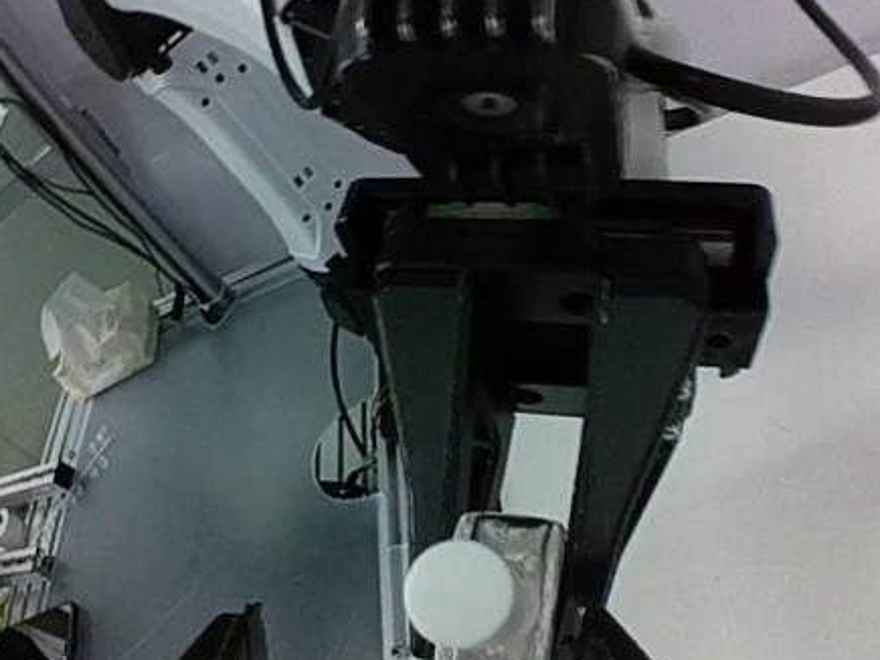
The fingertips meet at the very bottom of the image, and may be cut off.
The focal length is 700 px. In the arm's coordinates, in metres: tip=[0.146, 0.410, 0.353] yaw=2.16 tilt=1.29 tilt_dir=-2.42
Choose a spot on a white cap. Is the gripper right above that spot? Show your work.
White cap: pixel (462, 596)
Going straight down, the gripper lands at: (429, 633)
Offset right in the picture ≈ 0.007 m
Offset up in the picture ≈ 0.003 m
Picture right, in the arm's axes = (cos(yaw), sin(yaw)) = (cos(2.16), sin(2.16)) = (-0.556, 0.831)
Picture up, in the arm's axes = (-sin(yaw), cos(yaw)) = (-0.831, -0.556)
Move = offset right × picture right + offset up × picture up = 0.007 × (-0.556, 0.831) + 0.003 × (-0.831, -0.556) = (-0.006, 0.004) m
Target = tip + move = (0.146, 0.410) + (-0.006, 0.004) = (0.140, 0.414) m
Distance to move = √((-0.006)² + 0.004²) = 0.007 m
Lined up (within 0.02 m)? 0.007 < 0.02, so yes
